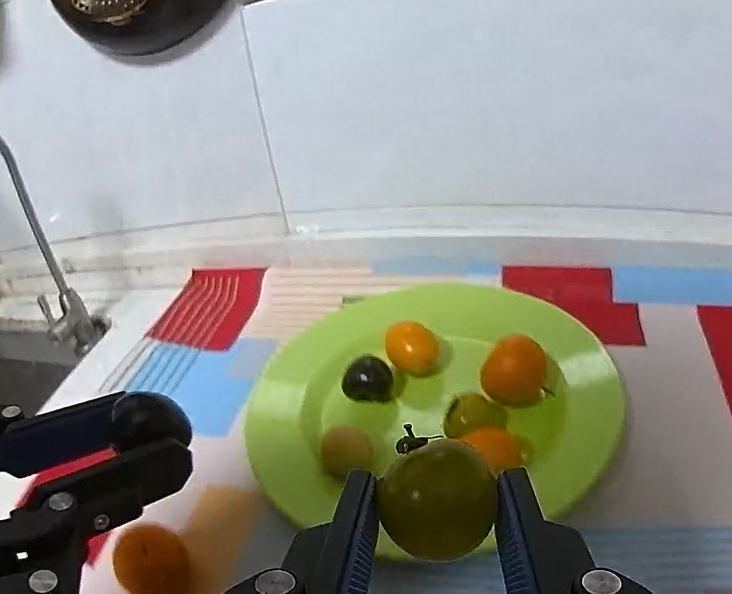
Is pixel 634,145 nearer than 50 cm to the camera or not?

yep

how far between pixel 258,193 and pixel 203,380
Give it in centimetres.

17.2 cm

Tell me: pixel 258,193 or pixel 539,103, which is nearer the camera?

pixel 539,103

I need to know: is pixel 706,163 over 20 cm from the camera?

yep

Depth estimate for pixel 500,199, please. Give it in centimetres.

39.0 cm

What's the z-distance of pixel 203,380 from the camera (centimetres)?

37.2 cm

